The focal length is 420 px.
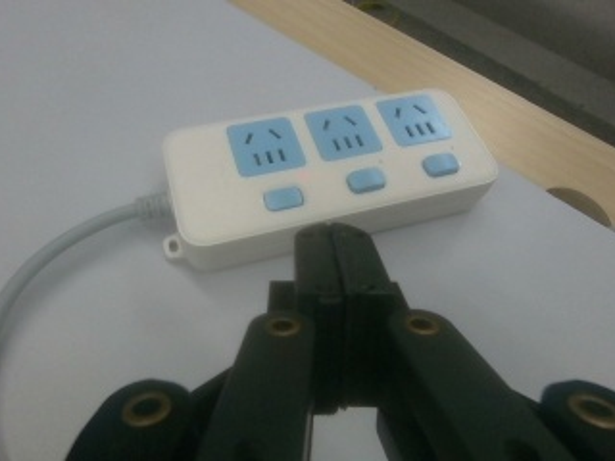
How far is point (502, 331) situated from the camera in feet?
0.689

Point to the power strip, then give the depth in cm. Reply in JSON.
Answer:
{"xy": [327, 173], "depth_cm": 20.8}

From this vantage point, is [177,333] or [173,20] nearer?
[177,333]

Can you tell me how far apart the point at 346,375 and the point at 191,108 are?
0.223m

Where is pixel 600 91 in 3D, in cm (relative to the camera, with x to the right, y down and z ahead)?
(101.1, -48.1, 147.1)

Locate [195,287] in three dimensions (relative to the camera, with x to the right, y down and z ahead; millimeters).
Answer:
(-55, 28, 202)

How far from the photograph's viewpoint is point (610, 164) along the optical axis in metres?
0.309

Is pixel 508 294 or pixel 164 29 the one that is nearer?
pixel 508 294

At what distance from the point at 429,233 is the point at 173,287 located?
0.454 feet

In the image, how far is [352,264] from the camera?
92 mm

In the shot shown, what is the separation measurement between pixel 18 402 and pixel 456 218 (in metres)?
0.231

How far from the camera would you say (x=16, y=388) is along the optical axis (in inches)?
6.69

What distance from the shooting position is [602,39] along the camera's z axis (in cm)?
162.2

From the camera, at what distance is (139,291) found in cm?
19.7

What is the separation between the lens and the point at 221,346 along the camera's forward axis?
0.622 ft

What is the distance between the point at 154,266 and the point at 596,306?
0.229m

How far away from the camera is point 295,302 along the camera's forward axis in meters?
0.084

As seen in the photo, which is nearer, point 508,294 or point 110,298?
point 110,298
